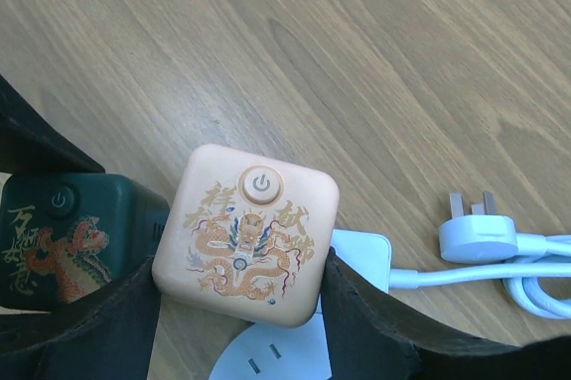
To move the view from the peach cube plug near (248, 233) over to the white three-pin plug near (477, 233), should the frame pan left or right? right
Looking through the back of a transparency of this image, is the green cube near (60, 246) on the right or left of the peach cube plug near (248, 233)? right
Should a rope on the green cube near (60, 246) be pulled rightwards to centre it in the frame? yes
